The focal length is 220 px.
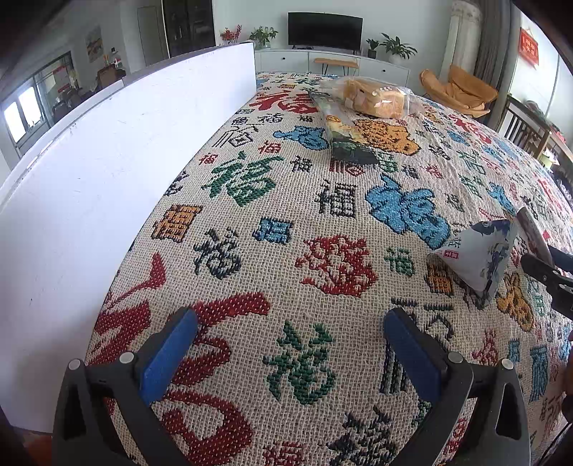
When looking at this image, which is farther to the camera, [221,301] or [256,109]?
[256,109]

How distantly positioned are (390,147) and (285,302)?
7.95 inches

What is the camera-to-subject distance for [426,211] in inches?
6.07

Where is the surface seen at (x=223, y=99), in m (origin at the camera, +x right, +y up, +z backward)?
(-0.080, 0.177, -0.215)

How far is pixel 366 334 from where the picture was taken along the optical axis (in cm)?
10.5

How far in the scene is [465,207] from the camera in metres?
0.158

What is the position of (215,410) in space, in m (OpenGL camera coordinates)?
(-0.036, -0.079, -0.081)

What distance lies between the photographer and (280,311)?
0.369ft

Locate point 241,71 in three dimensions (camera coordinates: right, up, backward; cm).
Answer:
(-6.7, 24.3, -23.0)

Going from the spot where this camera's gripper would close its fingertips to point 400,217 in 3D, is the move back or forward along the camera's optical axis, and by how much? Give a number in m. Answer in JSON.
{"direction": "forward", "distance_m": 0.019}

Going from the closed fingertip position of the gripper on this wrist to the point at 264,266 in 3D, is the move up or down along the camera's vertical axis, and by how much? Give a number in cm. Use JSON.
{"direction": "up", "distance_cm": 2.3}

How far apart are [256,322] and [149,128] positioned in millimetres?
154

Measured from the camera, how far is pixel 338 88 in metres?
0.256

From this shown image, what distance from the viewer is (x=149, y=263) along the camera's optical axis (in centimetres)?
12.7

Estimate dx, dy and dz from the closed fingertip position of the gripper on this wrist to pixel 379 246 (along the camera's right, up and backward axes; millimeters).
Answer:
(58, 35, -5)

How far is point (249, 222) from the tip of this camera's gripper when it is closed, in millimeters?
60

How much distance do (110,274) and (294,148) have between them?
191mm

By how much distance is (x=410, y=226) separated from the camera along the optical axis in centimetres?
14.5

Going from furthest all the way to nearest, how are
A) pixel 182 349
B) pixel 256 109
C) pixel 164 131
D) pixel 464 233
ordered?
pixel 256 109
pixel 164 131
pixel 464 233
pixel 182 349

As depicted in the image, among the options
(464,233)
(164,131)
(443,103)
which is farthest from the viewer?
(443,103)

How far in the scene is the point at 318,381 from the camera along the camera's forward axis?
9.1cm

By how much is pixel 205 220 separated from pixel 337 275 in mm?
96

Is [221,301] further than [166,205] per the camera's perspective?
No

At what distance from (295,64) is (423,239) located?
276.9 centimetres

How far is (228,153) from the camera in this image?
0.197 m

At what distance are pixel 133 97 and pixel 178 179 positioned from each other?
0.091 metres

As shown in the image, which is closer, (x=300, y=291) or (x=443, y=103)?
(x=300, y=291)
